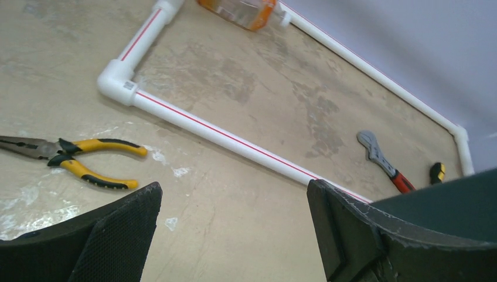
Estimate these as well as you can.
> Which direction, right or left, should a viewer glance to move from the yellow-black handle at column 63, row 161 over to the bottle at column 251, row 14 in this picture?
Right.
> If a robot asked for the item further left, in the camera's view, chose wrongly, which did it take, the yellow-black handle or the bottle at column 251, row 14?
The bottle.
> Going from the bottom of the image toward the top, which do you get to later: the bottle at column 251, row 14 or the yellow-black handle?
The bottle.
> Is the claim 'the yellow-black handle is nearer the camera than the bottle at column 251, row 14' true?
Yes.
> If you crop this photo a little at a time from the top edge, which of the bottle at column 251, row 14 or the yellow-black handle gets cut off first?
The bottle.
